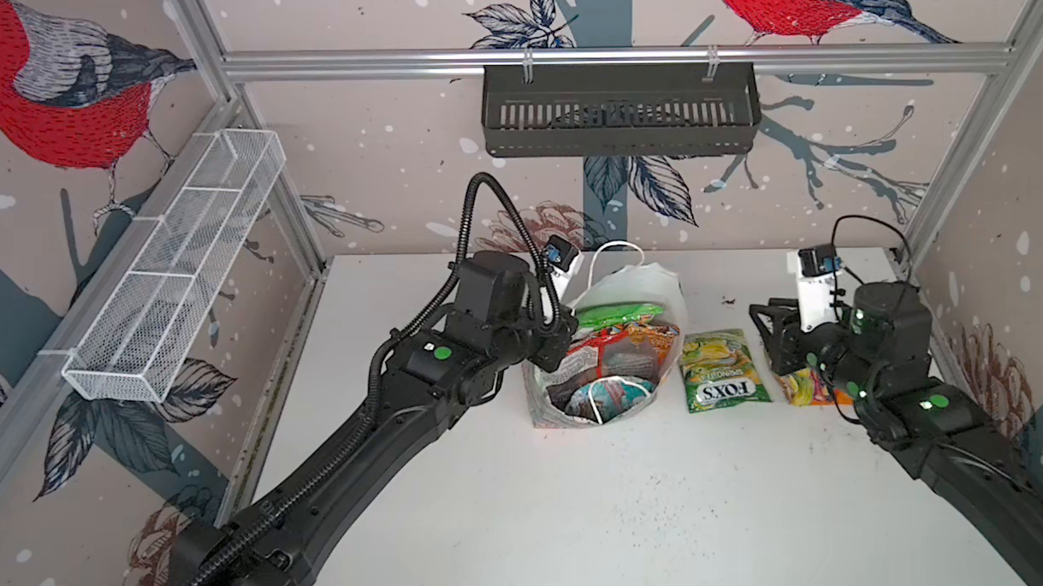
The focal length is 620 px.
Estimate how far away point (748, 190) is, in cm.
117.4
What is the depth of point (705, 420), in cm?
100.1
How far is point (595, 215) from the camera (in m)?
1.209
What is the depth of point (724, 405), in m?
0.994
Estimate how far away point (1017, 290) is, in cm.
93.8
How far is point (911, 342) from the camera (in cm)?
57.3
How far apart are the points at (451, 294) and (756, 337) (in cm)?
67.4
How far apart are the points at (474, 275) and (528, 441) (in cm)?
47.0
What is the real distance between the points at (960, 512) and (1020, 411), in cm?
56.1
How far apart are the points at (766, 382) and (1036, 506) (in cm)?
57.3
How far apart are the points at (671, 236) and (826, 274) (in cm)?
59.7
